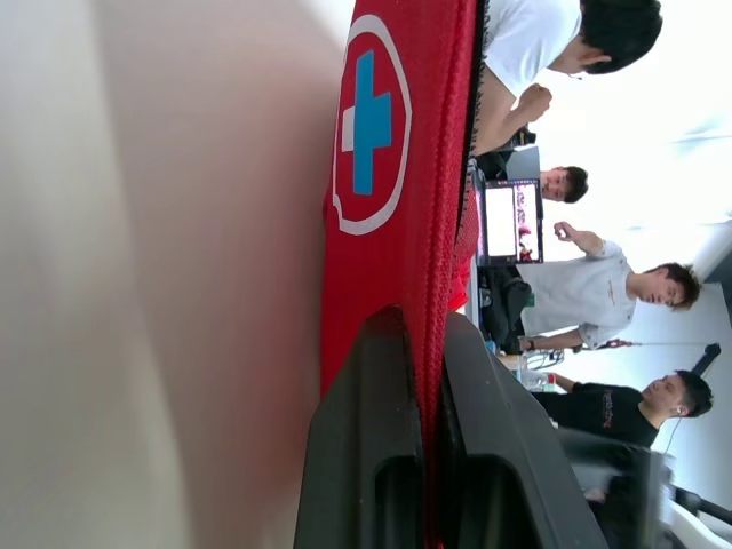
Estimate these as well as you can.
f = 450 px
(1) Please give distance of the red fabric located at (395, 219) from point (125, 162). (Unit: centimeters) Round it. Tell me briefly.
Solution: I get 6 cm.
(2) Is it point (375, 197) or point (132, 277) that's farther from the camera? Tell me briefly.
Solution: It would be point (375, 197).
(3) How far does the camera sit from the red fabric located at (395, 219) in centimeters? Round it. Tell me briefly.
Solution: Looks like 10 cm.
